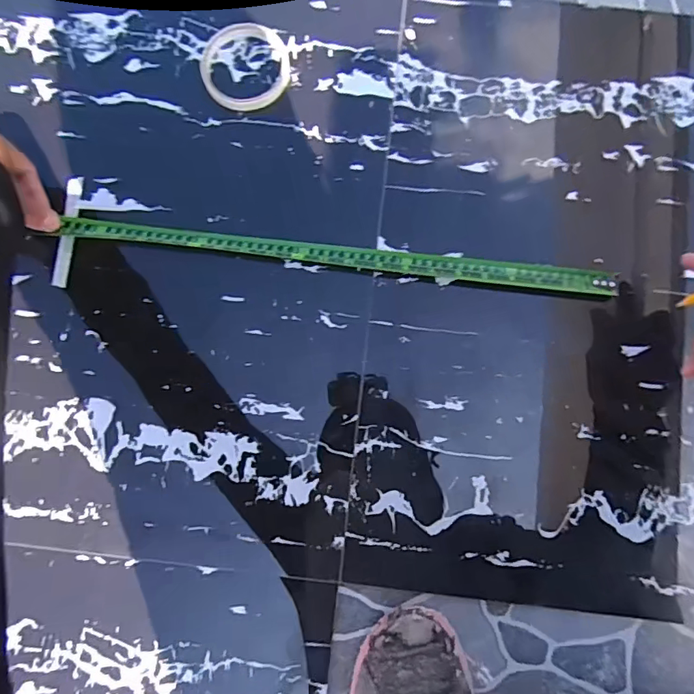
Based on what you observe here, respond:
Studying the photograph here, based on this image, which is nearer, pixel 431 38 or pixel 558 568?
pixel 558 568

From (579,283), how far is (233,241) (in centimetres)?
33.2

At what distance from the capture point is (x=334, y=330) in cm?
47.1

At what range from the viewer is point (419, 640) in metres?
0.411

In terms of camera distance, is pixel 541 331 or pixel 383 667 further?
pixel 541 331

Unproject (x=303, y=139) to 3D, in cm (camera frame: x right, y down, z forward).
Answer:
(-4.4, -20.7, 48.6)

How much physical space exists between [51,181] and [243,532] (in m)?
0.387

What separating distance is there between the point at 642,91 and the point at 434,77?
0.210 metres

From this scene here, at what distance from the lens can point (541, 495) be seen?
0.453 metres

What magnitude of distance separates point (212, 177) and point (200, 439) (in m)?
0.255

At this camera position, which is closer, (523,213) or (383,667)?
(383,667)

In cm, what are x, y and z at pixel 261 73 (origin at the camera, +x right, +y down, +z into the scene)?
(-8.6, -27.6, 49.2)

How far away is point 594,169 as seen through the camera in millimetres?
485

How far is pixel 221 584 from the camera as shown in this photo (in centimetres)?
44.7

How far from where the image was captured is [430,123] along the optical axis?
0.489 meters

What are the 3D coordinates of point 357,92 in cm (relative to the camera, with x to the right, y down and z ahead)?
(1.1, -25.8, 49.3)

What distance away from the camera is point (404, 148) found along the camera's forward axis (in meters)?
0.487

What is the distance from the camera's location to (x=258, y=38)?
0.495 m

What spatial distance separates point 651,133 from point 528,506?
39.0 cm

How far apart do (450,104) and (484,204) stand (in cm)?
10.7

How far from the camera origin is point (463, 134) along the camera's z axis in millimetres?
488
